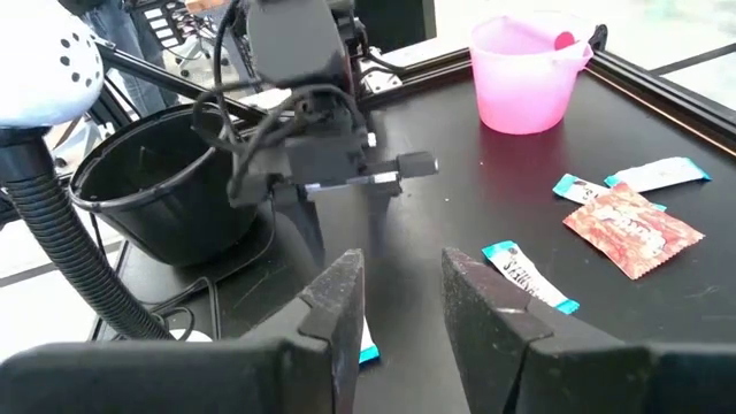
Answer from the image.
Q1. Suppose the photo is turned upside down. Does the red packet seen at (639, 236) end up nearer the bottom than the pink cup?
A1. no

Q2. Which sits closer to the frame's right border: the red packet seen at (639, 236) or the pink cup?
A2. the red packet

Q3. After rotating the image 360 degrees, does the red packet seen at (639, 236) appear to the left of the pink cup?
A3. no

